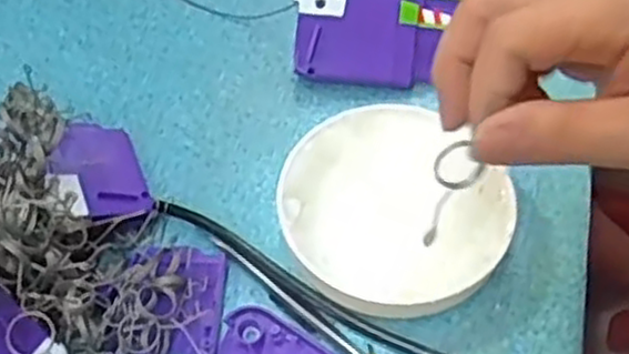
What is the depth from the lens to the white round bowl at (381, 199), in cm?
37.7
